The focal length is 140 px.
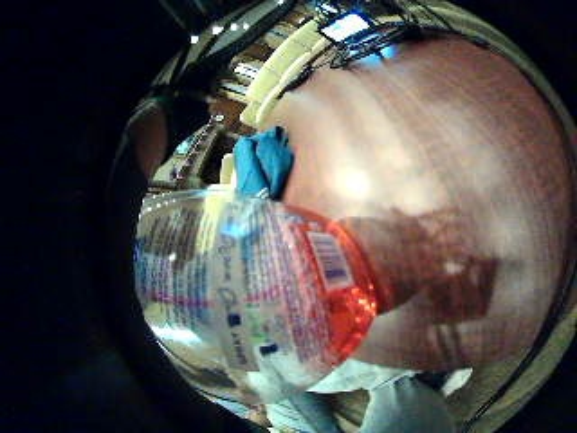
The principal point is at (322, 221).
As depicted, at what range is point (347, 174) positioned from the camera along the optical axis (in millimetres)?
122

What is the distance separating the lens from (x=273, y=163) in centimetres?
18.4

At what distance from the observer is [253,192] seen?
0.611 ft

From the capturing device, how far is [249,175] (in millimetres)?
191

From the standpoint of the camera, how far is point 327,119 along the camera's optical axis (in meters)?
0.151

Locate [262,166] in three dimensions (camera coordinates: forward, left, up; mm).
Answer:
(198, 96, 87)

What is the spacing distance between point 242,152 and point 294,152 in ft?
0.371

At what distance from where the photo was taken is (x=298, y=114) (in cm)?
20.2

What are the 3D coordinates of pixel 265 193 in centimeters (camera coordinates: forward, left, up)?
(17.9, 7.9, 3.8)

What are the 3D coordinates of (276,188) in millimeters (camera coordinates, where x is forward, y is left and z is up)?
(182, 64, 46)

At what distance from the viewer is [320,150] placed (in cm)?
15.3

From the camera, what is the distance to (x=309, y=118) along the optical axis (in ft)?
0.590

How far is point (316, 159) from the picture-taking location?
15.6 centimetres
